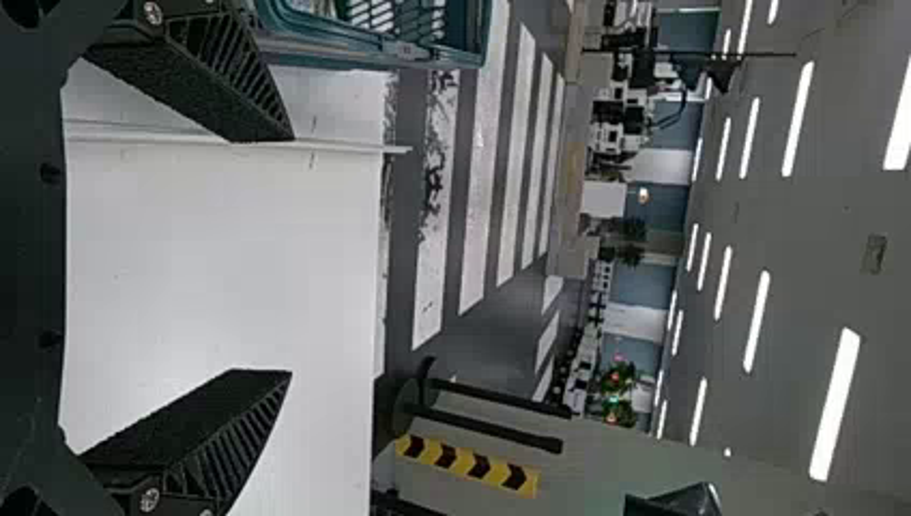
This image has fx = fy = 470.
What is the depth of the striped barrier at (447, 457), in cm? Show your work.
Real size ≈ 78.5 cm
Opposite edges: (396, 442), (535, 485)
Size in the image = √((535 − 396)² + (485 − 442)²) = 145 px
Depth = focal length × real size / size in the image = 470 × 78.5 / 145 = 254.4 cm
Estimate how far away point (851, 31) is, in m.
4.186
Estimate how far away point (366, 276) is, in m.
0.598
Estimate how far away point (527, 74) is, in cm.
410.6
